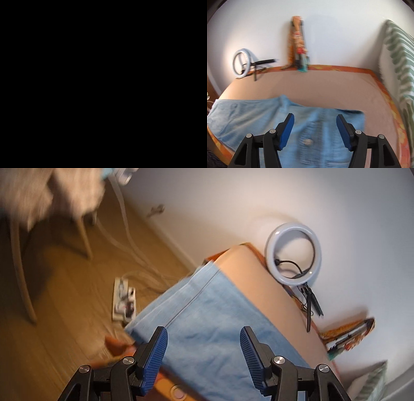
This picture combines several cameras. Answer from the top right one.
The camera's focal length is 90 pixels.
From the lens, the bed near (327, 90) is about 35 cm away.
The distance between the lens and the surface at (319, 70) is 49 cm.
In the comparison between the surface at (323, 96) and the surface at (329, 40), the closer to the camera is the surface at (323, 96).
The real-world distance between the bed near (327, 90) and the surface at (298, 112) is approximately 16 cm.
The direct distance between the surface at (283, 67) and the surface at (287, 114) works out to 36 cm.
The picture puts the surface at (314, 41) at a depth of 47 cm.
